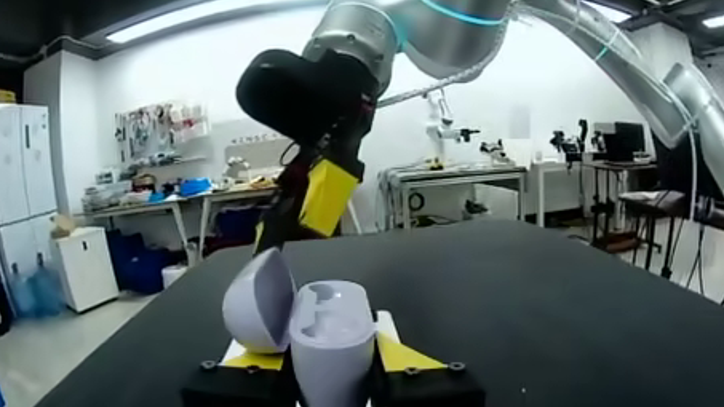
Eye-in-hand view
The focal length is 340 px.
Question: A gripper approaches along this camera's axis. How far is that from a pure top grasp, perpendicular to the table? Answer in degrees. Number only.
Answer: 81

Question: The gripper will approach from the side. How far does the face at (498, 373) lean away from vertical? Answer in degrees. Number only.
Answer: 90

